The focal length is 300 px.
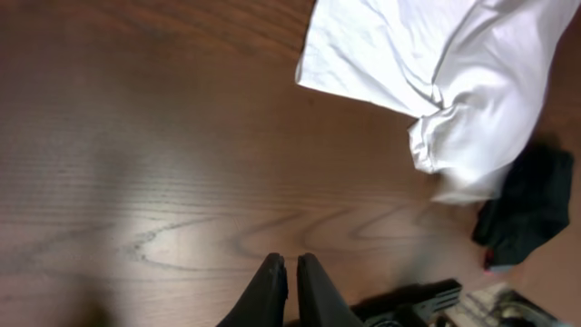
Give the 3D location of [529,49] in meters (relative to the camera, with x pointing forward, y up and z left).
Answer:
(0.424, 0.167, -0.345)

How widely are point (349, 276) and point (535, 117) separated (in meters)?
0.397

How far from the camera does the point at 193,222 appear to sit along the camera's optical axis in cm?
32.8

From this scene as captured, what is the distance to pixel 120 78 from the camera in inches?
9.82

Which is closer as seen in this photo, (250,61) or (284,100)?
(250,61)

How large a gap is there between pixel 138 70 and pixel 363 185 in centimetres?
31.7

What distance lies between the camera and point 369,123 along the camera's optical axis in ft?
1.295

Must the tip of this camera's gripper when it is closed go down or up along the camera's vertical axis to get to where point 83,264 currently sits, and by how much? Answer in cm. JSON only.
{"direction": "down", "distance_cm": 6.6}

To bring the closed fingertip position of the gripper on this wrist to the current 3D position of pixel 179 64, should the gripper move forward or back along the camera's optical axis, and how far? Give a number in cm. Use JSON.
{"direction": "forward", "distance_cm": 17.1}

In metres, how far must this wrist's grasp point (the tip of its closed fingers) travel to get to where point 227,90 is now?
0.235

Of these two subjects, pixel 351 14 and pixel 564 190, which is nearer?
pixel 351 14

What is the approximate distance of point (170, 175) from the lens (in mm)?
298

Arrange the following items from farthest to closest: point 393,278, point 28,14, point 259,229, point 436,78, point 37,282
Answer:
1. point 393,278
2. point 436,78
3. point 259,229
4. point 37,282
5. point 28,14

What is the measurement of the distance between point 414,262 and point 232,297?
364 mm

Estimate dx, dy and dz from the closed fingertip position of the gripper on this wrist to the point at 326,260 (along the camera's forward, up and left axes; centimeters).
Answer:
(35.6, -11.3, -5.2)

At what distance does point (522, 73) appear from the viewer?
16.85 inches

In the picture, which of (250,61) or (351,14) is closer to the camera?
(250,61)

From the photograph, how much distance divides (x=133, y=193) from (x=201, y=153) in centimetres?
7.4

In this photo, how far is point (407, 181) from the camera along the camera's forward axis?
473mm

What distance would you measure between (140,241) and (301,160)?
200 mm

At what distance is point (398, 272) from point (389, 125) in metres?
0.306

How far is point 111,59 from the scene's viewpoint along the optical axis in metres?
0.242

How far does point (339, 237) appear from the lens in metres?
0.446

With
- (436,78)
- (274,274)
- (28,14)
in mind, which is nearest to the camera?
(274,274)

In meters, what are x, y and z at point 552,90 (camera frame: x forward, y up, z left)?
(0.583, 0.147, -0.519)

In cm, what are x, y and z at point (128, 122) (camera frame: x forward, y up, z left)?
(26.4, 3.8, 14.8)

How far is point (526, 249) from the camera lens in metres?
0.630
